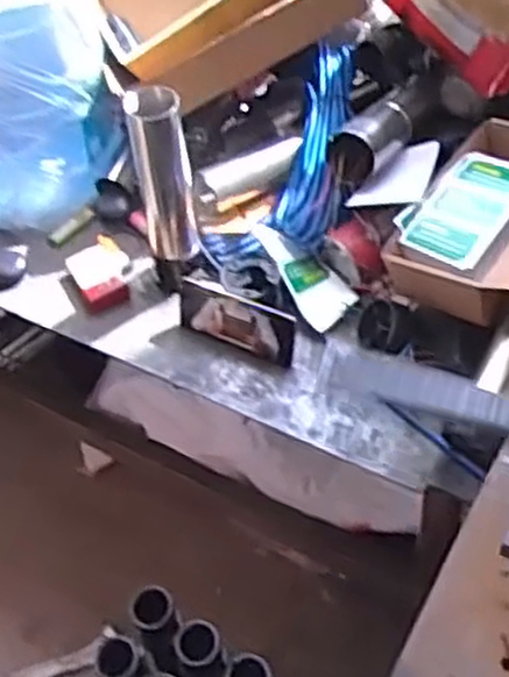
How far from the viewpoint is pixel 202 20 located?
117.6 centimetres

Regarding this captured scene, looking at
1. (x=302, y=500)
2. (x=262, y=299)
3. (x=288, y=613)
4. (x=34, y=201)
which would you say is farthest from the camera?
(x=288, y=613)

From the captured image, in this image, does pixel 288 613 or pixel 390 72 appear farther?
pixel 288 613

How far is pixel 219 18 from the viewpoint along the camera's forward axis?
118.6cm

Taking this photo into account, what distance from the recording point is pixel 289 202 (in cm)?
120.0

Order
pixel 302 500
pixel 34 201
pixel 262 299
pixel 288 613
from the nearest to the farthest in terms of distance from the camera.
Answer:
1. pixel 262 299
2. pixel 34 201
3. pixel 302 500
4. pixel 288 613

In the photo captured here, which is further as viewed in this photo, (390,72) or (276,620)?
(276,620)

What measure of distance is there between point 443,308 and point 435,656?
16.30 inches

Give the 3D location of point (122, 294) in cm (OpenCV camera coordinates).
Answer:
(-18.3, -6.1, 121.7)

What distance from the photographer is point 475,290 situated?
40.66 inches

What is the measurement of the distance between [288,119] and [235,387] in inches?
16.35

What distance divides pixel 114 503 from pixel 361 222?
2.817ft

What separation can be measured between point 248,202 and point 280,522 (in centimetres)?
61.0

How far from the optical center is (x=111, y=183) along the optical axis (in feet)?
4.329

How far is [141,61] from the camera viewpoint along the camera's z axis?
1.277 meters

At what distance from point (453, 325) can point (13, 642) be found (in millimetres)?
1034

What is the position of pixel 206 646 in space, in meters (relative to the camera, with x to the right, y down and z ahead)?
(-0.061, 0.383, 1.165)

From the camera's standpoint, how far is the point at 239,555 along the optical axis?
163.9 cm

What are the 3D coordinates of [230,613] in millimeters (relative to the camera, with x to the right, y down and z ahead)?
(-45, 482, 1633)

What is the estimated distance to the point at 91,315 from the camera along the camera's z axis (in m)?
1.190

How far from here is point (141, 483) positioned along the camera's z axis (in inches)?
68.17

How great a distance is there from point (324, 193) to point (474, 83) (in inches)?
10.29

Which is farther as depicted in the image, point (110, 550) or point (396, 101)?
point (110, 550)
